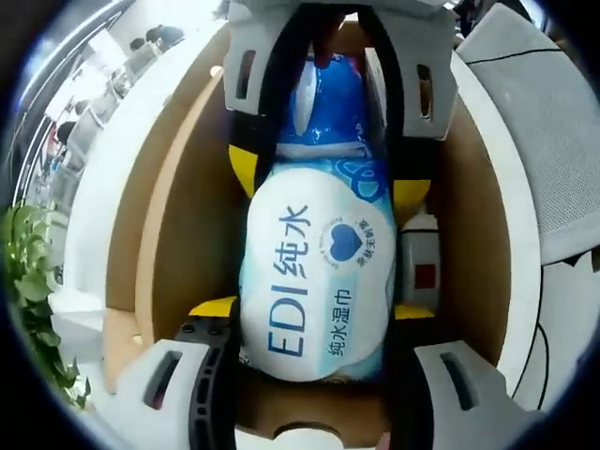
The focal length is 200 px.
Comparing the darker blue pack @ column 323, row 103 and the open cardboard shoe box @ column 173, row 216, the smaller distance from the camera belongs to the open cardboard shoe box.
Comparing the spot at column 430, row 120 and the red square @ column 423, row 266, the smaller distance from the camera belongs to the spot at column 430, row 120.
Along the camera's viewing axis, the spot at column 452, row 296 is 9.1 cm out.
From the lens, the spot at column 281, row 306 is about 9.0 cm away.
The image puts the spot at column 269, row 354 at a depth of 8.4 cm.
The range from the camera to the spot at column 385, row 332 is 7.8 cm.
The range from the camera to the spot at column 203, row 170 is 10.3 cm.
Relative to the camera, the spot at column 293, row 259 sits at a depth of 9.6 cm.
